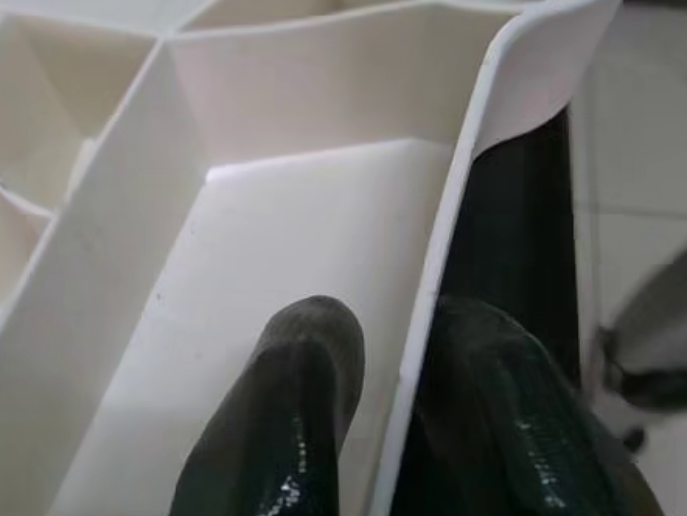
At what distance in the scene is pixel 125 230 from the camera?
0.125 meters

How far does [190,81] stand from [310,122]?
1.11 inches

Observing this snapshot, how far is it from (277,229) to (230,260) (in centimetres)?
1.3

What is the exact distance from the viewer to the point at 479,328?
78mm

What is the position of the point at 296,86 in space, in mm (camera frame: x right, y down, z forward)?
(-10, -37, 138)

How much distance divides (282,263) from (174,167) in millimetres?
33

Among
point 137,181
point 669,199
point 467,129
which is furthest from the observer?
point 669,199

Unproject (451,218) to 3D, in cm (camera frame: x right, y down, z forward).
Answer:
(1.6, -0.6, 9.6)

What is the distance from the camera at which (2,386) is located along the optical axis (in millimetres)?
99

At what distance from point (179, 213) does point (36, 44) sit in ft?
0.160

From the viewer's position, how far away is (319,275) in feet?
0.430

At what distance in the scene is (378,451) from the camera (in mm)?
88

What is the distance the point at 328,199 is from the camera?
14.5cm

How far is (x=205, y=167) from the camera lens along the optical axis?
0.503ft

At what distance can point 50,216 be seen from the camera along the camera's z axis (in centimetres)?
11.4

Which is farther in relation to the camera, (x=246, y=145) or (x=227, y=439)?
(x=246, y=145)

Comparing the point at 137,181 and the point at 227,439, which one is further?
the point at 137,181

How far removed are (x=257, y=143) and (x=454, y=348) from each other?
91mm

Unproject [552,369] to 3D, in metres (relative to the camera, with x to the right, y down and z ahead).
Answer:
(0.024, 0.013, 0.072)

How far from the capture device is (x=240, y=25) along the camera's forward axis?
0.468 feet

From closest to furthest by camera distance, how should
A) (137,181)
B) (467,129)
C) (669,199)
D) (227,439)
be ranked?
(227,439)
(467,129)
(137,181)
(669,199)

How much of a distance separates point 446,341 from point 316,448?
2.5 centimetres
